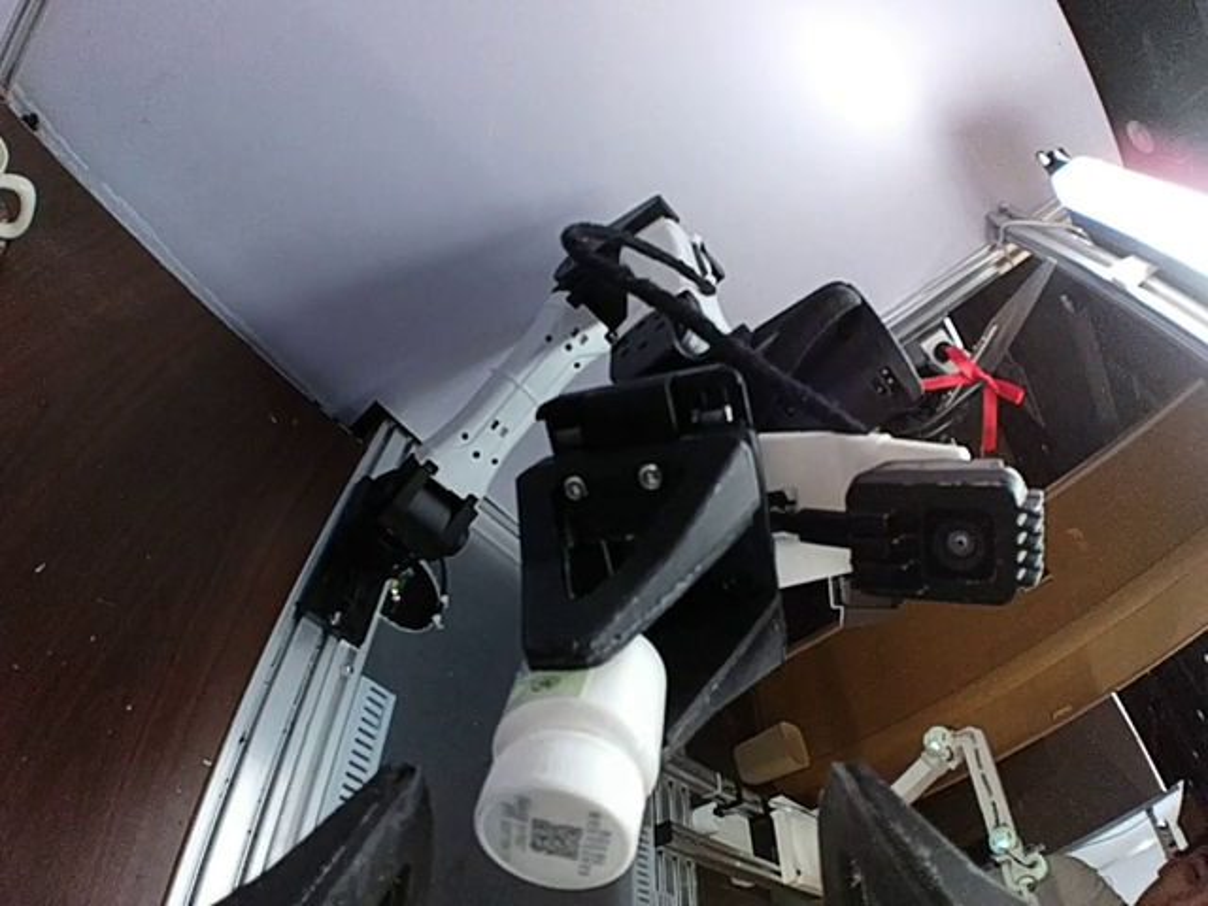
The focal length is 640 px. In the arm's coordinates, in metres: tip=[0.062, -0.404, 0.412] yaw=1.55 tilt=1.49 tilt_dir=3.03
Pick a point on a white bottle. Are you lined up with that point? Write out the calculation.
White bottle: at (572, 778)
Spot straight below the gripper: (629, 800)
Error right in the image ≈ -0.013 m
Error up in the image ≈ -0.002 m
Image right, in the arm's axes = (cos(yaw), sin(yaw)) = (cos(1.55), sin(1.55)) = (0.021, 1.000)
Image up, in the arm's axes = (-sin(yaw), cos(yaw)) = (-1.000, 0.021)
Move = error right × image right + error up × image up = -0.013 × (0.021, 1.000) + (-0.002) × (-1.000, 0.021) = (0.002, -0.013) m
Target = tip + move = (0.062, -0.404) + (0.002, -0.013) = (0.064, -0.417) m
Distance to move = √(0.002² + (-0.013)²) = 0.013 m
Lined up (within 0.02 m)? 0.013 < 0.02, so yes
